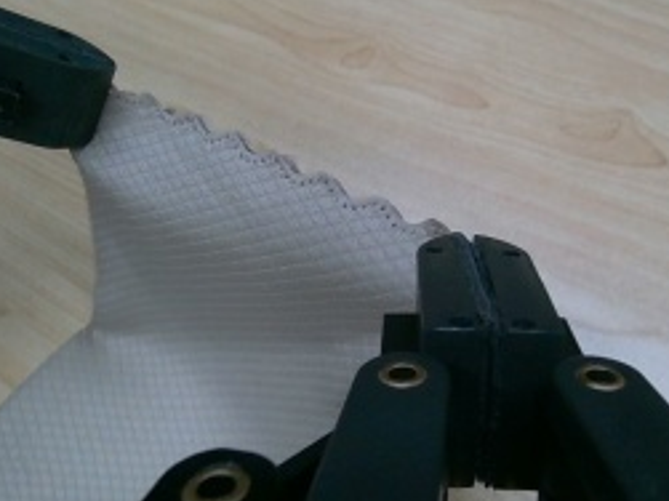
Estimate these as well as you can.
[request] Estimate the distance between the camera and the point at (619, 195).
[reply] 18.2 cm
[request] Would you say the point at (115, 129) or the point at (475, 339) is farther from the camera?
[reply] The point at (115, 129)
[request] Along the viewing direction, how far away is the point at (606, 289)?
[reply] 16.7 cm
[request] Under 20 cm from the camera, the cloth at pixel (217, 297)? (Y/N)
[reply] Y
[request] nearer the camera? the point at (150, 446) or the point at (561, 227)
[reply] The point at (150, 446)
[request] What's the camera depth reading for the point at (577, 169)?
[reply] 19.1 cm
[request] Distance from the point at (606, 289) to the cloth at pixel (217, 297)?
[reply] 11.3 cm
